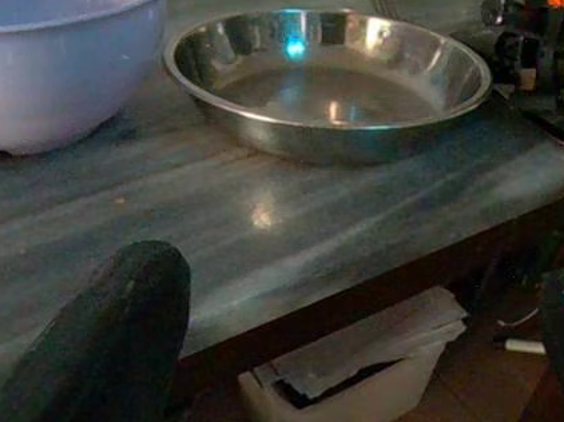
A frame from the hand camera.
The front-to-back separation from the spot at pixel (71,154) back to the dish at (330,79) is 7.4 cm.
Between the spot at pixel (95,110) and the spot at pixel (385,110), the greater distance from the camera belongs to the spot at pixel (385,110).
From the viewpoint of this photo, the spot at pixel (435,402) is 95.1 cm away.
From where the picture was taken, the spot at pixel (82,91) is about 22.0 cm away.
